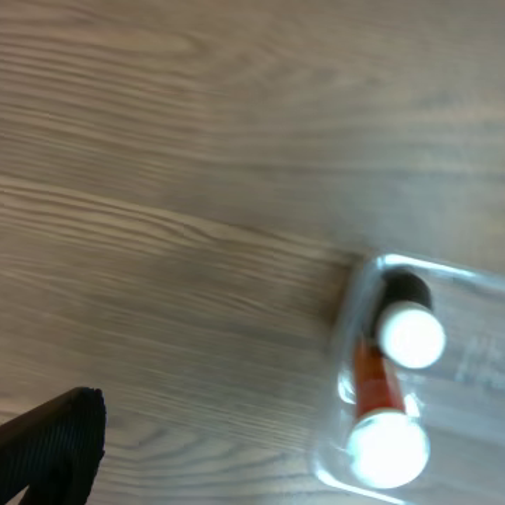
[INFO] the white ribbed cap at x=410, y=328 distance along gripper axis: 4.3in
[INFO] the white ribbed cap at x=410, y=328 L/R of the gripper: Right
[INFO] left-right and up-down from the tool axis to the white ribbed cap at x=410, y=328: Right: 1.7in, then down: 2.2in
